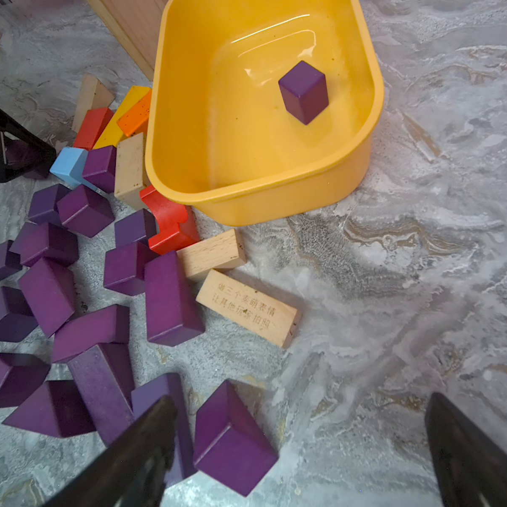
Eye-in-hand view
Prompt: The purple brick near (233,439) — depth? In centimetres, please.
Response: 16.1 centimetres

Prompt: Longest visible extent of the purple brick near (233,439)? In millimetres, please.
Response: 56 millimetres

